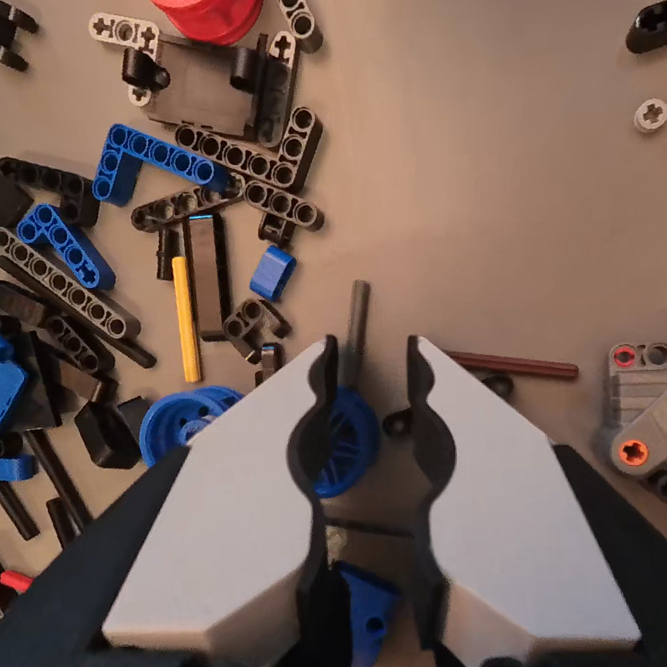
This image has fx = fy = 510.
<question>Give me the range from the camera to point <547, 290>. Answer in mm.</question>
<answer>144</answer>
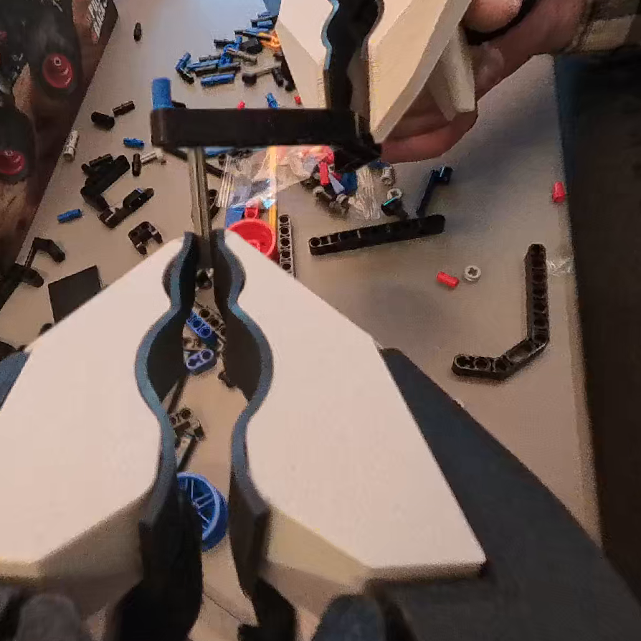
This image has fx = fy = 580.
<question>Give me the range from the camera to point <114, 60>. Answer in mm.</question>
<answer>420</answer>
